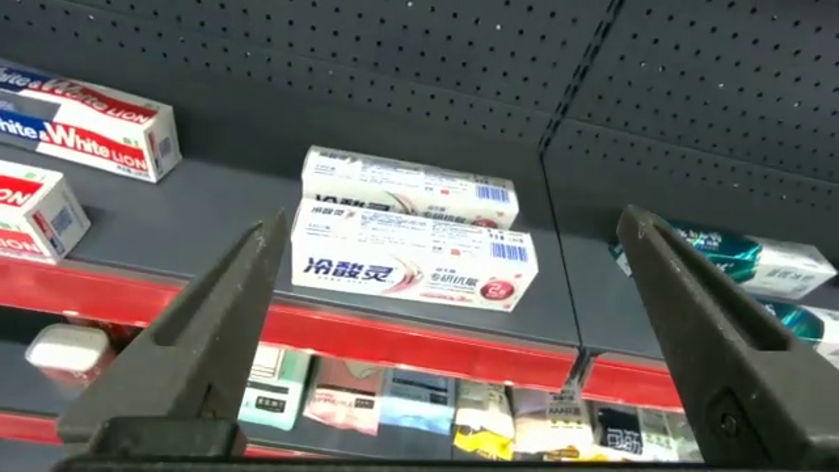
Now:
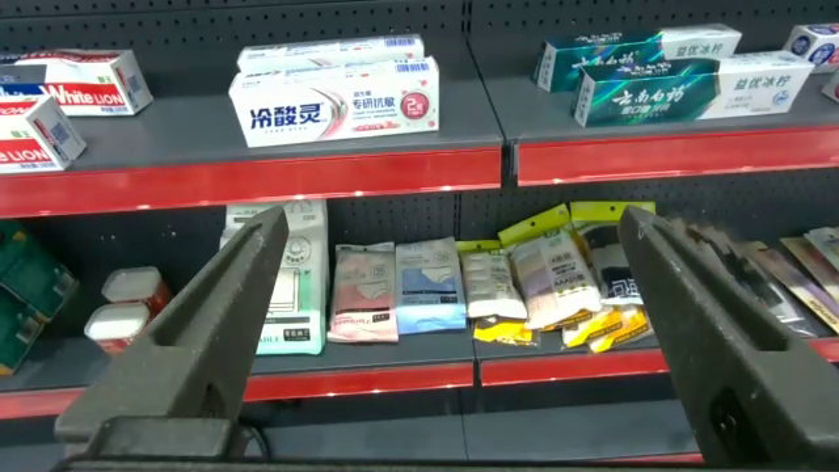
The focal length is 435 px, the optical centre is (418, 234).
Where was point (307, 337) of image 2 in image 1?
[281, 409]
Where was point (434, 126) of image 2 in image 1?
[509, 308]
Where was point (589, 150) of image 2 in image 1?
[666, 379]
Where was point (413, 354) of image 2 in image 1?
[388, 451]
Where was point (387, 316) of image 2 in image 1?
[371, 404]
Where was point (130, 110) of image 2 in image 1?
[152, 177]
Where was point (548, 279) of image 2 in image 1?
[543, 403]
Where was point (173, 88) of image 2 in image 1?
[208, 148]
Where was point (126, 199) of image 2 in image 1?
[124, 312]
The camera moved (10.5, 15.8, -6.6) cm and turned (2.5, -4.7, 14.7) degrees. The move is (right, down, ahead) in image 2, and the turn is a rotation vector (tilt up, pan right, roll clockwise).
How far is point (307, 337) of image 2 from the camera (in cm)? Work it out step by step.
Same point in image 1: (281, 409)
Lens distortion: small
Without the rotation = (281, 409) rotated by (-2.5, 4.7, -14.7) degrees = (368, 453)
Shift in y = 453 - 337 = 116 px
Pixels from centre = 453 - 234 = 219 px
Depth = (focal length * move down - pixels from centre * move ahead) / shift = (435 * 15.8 - 219 * (-6.6)) / 116 = (6873 - (-1445.4)) / 116 = 8318.4 / 116 = 71.7 cm
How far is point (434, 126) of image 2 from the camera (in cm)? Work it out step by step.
Same point in image 1: (509, 308)
Lens distortion: small
Without the rotation = (509, 308) rotated by (-2.5, 4.7, -14.7) degrees = (566, 298)
Shift in y = 298 - 126 = 172 px
Pixels from centre = 298 - 234 = 64 px
Depth = (focal length * move down - pixels from centre * move ahead) / shift = (435 * 15.8 - 64 * (-6.6)) / 172 = (6873 - (-422.4)) / 172 = 7295.4 / 172 = 42.4 cm
